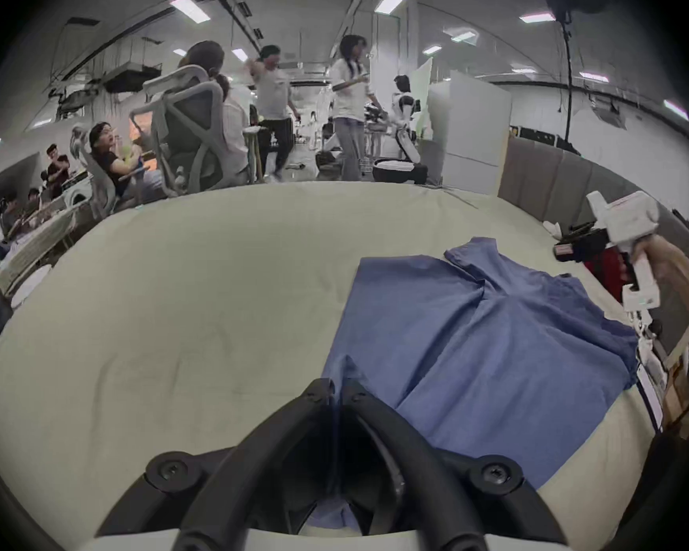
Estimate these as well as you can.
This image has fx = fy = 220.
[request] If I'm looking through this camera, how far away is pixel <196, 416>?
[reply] about 142 millimetres
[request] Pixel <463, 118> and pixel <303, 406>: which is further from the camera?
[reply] pixel <463, 118>
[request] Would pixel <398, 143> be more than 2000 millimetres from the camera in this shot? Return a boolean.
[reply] true
